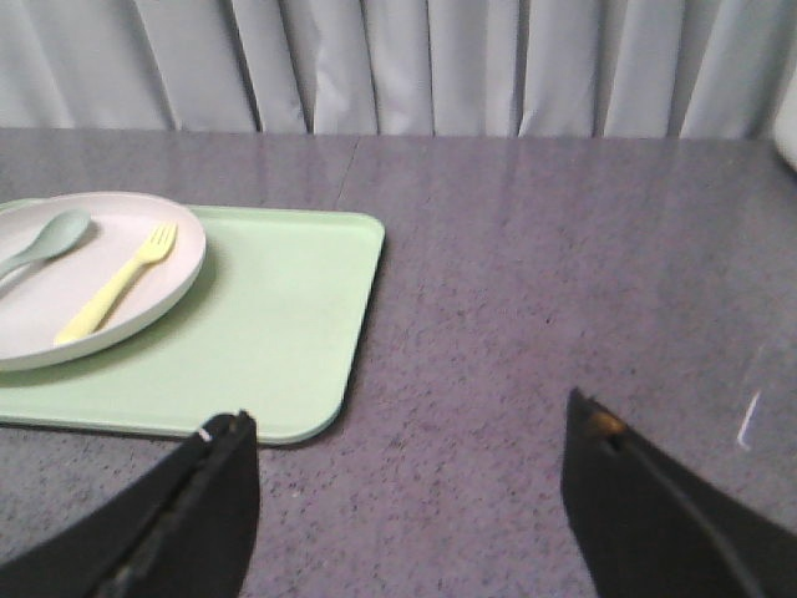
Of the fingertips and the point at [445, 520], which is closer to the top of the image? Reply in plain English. The fingertips are nearer the top of the image than the point at [445, 520].
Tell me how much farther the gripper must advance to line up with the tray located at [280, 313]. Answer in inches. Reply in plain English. Projected onto the approach axis, the distance from the fingertips to the tray located at [280, 313] comes to 12.8 in.
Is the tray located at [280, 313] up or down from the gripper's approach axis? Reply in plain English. For pointing at the tray located at [280, 313], the required vertical shift in the gripper's own frame is down.
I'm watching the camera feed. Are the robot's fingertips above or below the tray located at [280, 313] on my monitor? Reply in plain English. The robot's fingertips appear below the tray located at [280, 313] in the picture.
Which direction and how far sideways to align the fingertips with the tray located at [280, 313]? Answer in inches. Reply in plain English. The lateral shift required before the jaws line up with the tray located at [280, 313] is 3.6 in to the left.
